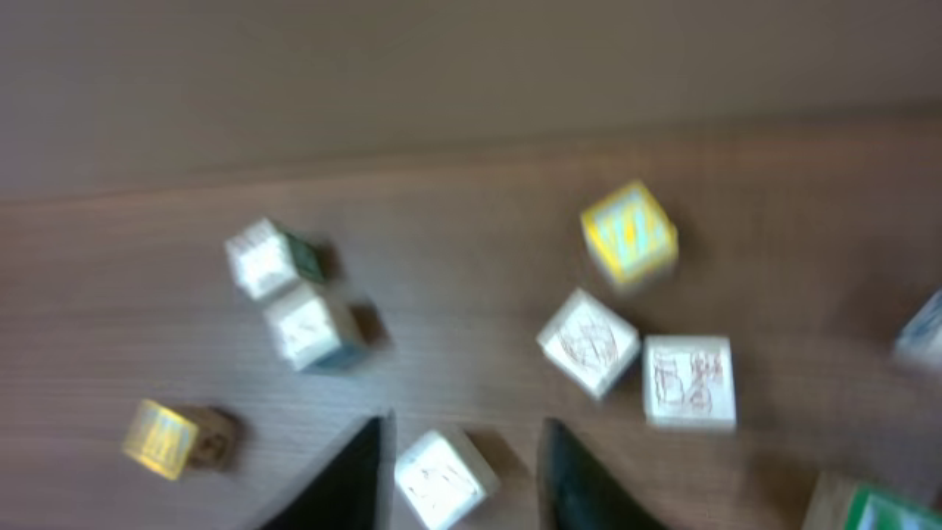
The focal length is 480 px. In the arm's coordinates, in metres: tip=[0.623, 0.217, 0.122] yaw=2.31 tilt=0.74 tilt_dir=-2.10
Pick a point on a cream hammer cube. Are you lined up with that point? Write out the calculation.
Cream hammer cube: pixel (590, 343)
Where the gripper would land if lowered vertically: (546, 416)
Offset right in the image: about 0.023 m
Offset up in the image: about 0.030 m
Image right, in the arm's axes = (cos(yaw), sin(yaw)) = (cos(2.31), sin(2.31)) = (-0.674, 0.739)
Image up, in the arm's axes = (-sin(yaw), cos(yaw)) = (-0.739, -0.674)
Move = offset right * image right + offset up * image up = 0.023 * (-0.674, 0.739) + 0.030 * (-0.739, -0.674) = (-0.038, -0.003) m
Target = tip + move = (0.623, 0.217) + (-0.038, -0.003) = (0.585, 0.214) m
Distance to move = sqrt((-0.038)^2 + (-0.003)^2) = 0.038 m
Lined up (within 0.02 m)? 0.038 >= 0.02, so no
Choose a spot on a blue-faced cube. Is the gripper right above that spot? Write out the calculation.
Blue-faced cube: pixel (273, 259)
Where the gripper would land if lowered vertically: (546, 416)
Offset right in the image: about -0.140 m
Offset up in the image: about 0.078 m
Image right, in the arm's axes = (cos(yaw), sin(yaw)) = (cos(2.31), sin(2.31)) = (-0.674, 0.739)
Image up, in the arm's axes = (-sin(yaw), cos(yaw)) = (-0.739, -0.674)
Move = offset right * image right + offset up * image up = -0.140 * (-0.674, 0.739) + 0.078 * (-0.739, -0.674) = (0.037, -0.156) m
Target = tip + move = (0.623, 0.217) + (0.037, -0.156) = (0.660, 0.061) m
Distance to move = sqrt(0.037^2 + (-0.156)^2) = 0.160 m
Lined up (within 0.02 m)? 0.160 >= 0.02, so no
